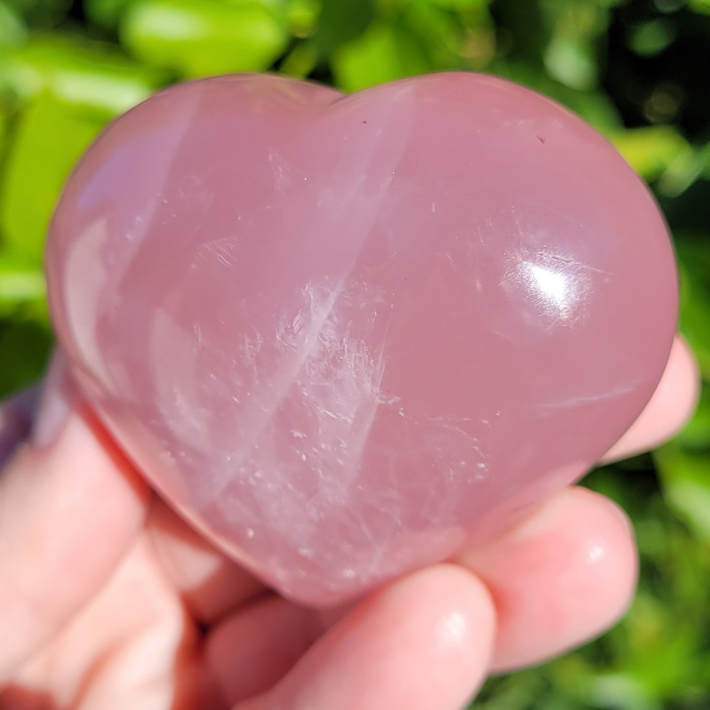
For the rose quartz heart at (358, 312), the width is 68 millimetres.
